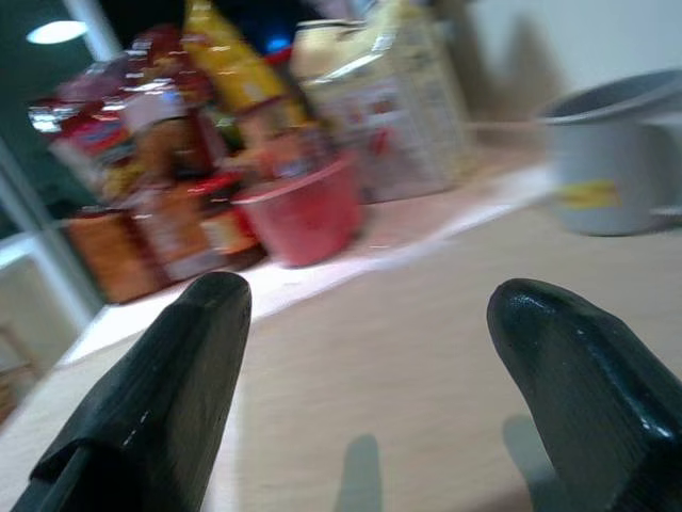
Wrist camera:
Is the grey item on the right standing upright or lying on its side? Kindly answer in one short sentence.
It is standing upright.
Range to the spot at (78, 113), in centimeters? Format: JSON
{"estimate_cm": 49.1}
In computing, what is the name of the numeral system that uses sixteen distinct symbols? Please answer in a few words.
The hexadecimal system
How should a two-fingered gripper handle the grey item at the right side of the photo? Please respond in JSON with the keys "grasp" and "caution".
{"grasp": "Close the fingers gently on opposite sides of its outer wall, or hold it by the handle.", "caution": "Keep it level while lifting, as it may contain something."}
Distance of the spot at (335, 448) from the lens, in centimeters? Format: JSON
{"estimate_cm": 20.2}
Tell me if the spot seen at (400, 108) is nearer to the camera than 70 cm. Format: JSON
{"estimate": true}
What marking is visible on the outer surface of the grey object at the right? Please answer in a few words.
A yellow patch with reddish marks
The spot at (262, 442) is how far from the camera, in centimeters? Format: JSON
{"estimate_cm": 22.5}
